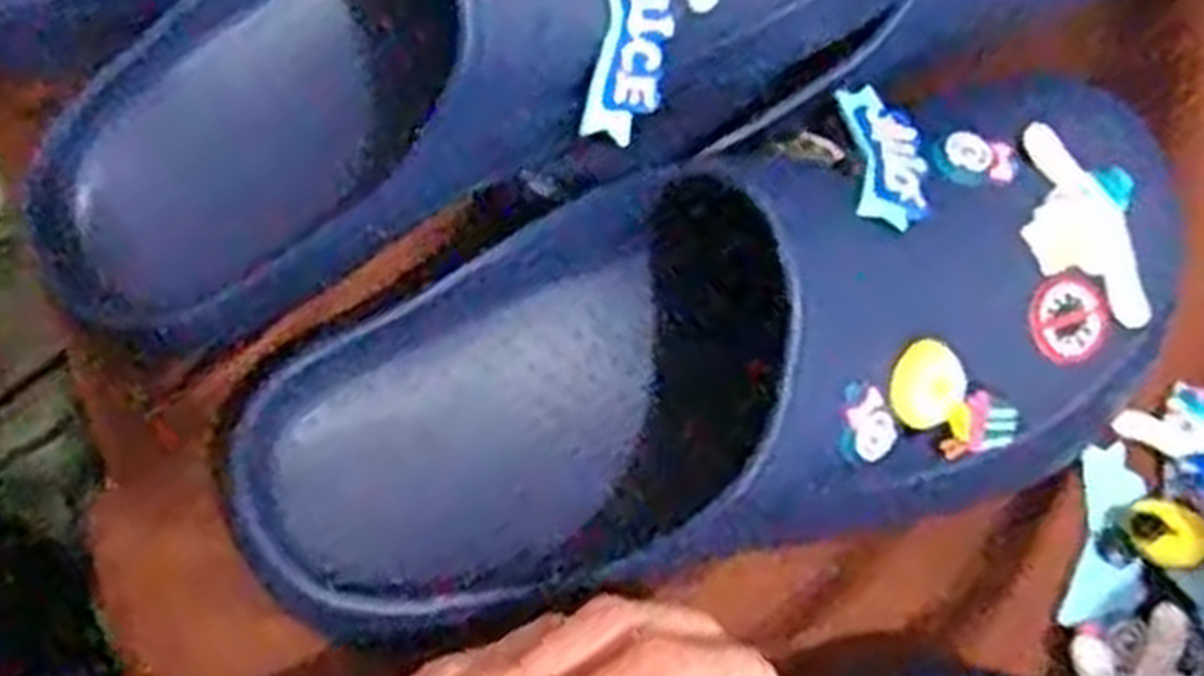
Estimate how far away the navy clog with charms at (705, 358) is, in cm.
39.4
